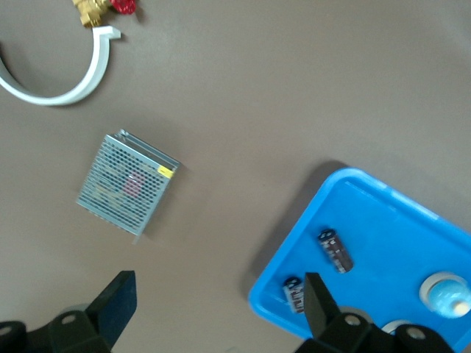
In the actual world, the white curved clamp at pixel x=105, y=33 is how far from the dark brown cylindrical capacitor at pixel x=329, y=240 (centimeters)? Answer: ~40.1 centimeters
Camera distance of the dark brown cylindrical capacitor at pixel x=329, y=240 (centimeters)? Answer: ~39.9 centimeters
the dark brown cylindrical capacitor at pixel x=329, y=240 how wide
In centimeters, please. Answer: ~2.6 centimeters
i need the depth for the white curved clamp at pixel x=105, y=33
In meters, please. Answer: ~0.354 meters
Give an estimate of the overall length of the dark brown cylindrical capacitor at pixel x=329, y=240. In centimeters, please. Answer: ~6.6 centimeters
